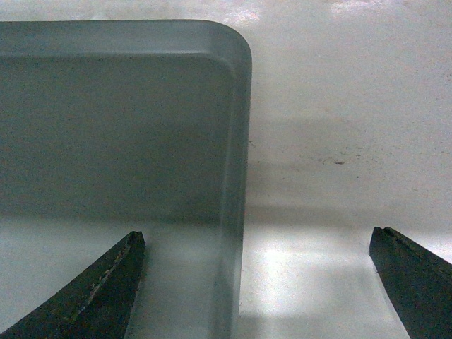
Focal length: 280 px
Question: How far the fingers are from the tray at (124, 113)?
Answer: About 0.091 m

